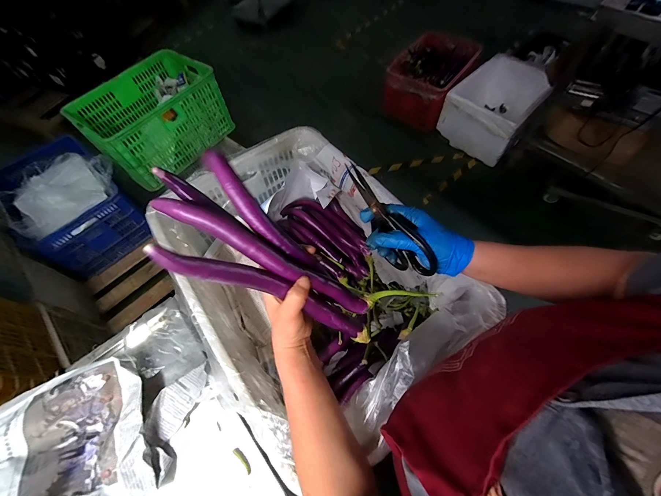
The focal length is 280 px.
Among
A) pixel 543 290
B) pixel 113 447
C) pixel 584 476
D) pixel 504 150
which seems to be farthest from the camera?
pixel 504 150

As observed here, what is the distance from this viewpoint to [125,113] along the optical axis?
1.466 metres

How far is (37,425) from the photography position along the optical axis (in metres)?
0.434

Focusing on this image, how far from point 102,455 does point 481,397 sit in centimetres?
55.1

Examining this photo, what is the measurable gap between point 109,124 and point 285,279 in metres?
1.654

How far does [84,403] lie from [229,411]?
0.749 ft

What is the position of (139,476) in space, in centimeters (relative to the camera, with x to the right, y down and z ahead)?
(-28.5, 34.1, 42.4)

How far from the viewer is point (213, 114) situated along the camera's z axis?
1462mm

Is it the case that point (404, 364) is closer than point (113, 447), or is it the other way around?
point (404, 364)

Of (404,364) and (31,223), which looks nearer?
(404,364)

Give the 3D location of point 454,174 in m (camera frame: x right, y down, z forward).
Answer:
(0.758, -0.453, 1.738)

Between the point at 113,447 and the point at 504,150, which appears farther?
the point at 504,150

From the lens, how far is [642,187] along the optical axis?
1341 millimetres

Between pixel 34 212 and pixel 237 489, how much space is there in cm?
144.5

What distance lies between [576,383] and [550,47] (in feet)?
8.958

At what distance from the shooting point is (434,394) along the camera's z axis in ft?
0.902

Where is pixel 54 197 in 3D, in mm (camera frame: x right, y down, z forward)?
(-1166, -212, 1199)

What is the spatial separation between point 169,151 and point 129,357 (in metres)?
1.183

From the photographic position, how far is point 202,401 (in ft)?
1.622

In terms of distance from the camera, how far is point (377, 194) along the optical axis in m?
0.587

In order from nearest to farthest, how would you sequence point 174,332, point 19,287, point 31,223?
point 174,332 < point 19,287 < point 31,223

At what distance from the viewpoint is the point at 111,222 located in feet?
4.339

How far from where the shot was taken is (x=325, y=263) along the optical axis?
0.717 metres
